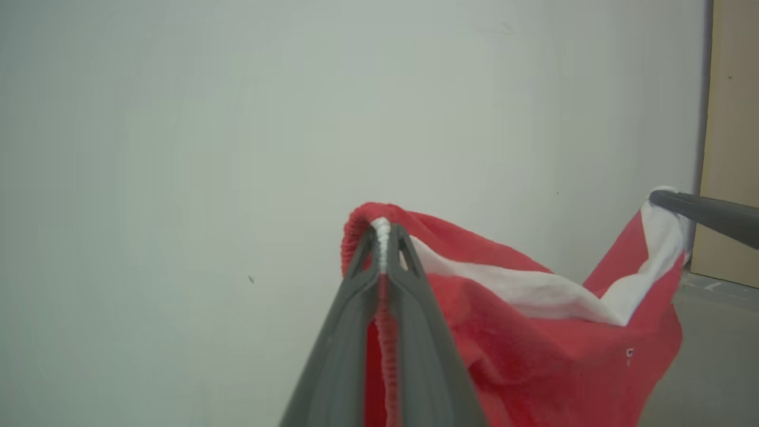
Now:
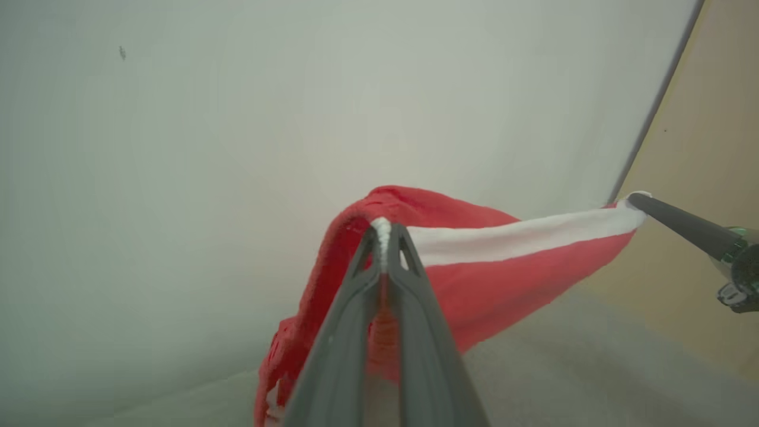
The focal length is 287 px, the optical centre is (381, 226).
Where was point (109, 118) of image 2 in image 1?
[241, 333]
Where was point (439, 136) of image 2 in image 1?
[480, 216]
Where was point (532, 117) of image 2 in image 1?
[561, 150]
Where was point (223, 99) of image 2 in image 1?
[307, 283]
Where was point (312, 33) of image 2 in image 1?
[351, 204]
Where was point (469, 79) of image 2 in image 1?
[487, 158]
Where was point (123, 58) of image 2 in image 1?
[238, 291]
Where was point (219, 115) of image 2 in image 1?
[307, 295]
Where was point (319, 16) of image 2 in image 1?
[353, 189]
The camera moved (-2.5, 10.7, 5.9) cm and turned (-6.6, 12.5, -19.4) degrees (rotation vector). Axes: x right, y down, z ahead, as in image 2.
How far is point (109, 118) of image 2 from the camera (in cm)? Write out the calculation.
In image 1: (241, 333)
Lens distortion: too large to triangulate
Depth by eye ≈ 22.5 cm
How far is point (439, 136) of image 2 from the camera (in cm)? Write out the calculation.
In image 1: (480, 216)
Lens distortion: small
With the camera's turn undone = (480, 216) rotated by (6.6, -12.5, 19.4) degrees = (418, 206)
Parallax in y = 206 − 136 = 70 px
Pixels from centre = 206 − 226 = -20 px
Depth = (focal length × move down − pixels from centre × move ahead) ÷ parallax = (287 × 10.7 − (-20) × 5.9) ÷ 70 = (3070.9 − (-118)) ÷ 70 = 3188.9 ÷ 70 = 45.6 cm
